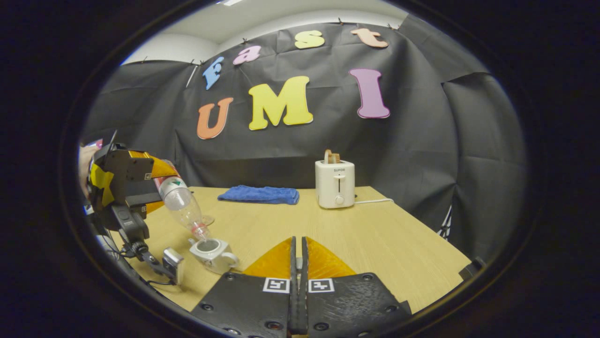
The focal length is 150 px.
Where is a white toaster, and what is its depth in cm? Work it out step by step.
Location: (334, 174)
Edge pixels: (315, 184), (354, 184)
Size in pixels = 354 - 315 = 39 px
Real size ~ 12.9 cm
Depth = focal length * real size / size in pixels = 150 * 12.9 / 39 = 49.6 cm
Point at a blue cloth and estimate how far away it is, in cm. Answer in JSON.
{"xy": [242, 194], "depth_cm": 61.2}
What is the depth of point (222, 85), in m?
0.759
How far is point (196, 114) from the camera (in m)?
0.805
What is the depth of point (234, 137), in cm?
76.3
